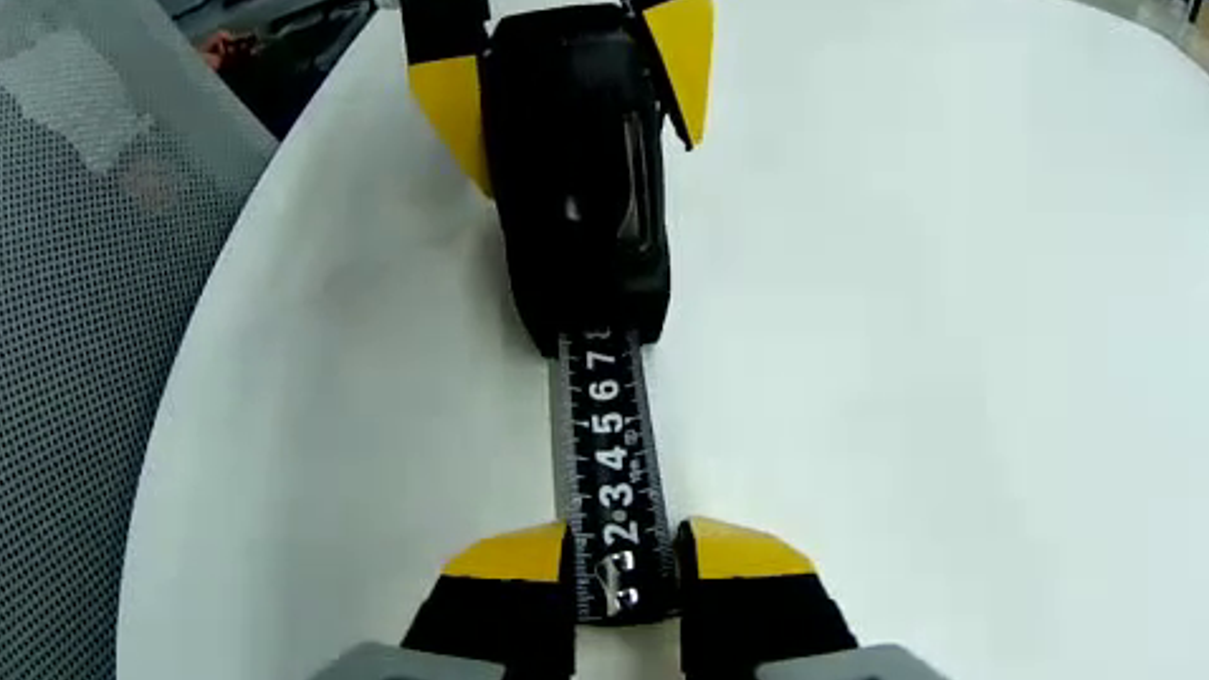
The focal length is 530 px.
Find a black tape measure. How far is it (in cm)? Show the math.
Pixel: (608, 471)
Edge pixels: (563, 484), (659, 471)
Size in the image = √((659 − 563)² + (484 − 471)²) = 97 px
Physical size ≈ 2.3 cm
Distance = focal length × physical size / size in the image = 530 × 2.3 / 97 = 12.6 cm
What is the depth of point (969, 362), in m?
0.149
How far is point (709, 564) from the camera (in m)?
0.085
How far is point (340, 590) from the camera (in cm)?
11.1
